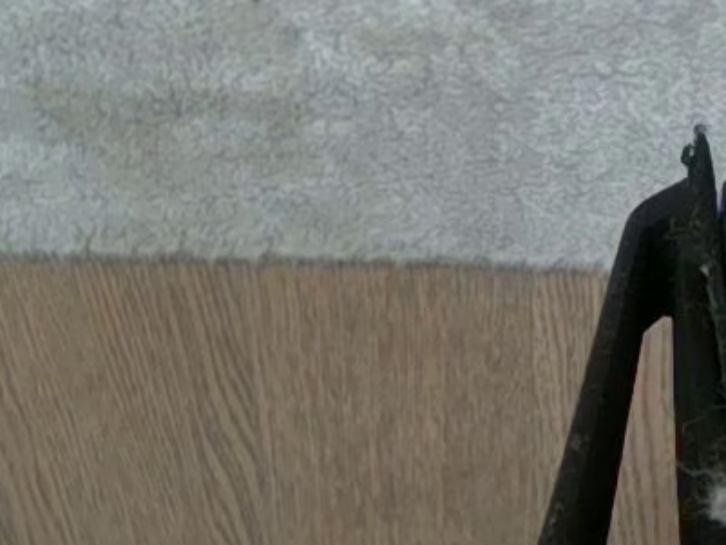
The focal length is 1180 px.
Q1. camera to the surface at (321, 325) distance pls
A1. approximately 0.530 metres

Q2. Depth estimate for the surface at (22, 227), please.
A2. approximately 0.534 metres

Q3. I'm wondering how far the surface at (502, 42) is from the surface at (22, 227).
A3. approximately 0.222 metres

Q4. Taking depth into account, what's the distance between the surface at (357, 328) and the surface at (216, 468)?
A4. approximately 0.106 metres

Q5. Is the surface at (326, 180) or is the surface at (216, 468) the farther one from the camera?
A5. the surface at (216, 468)

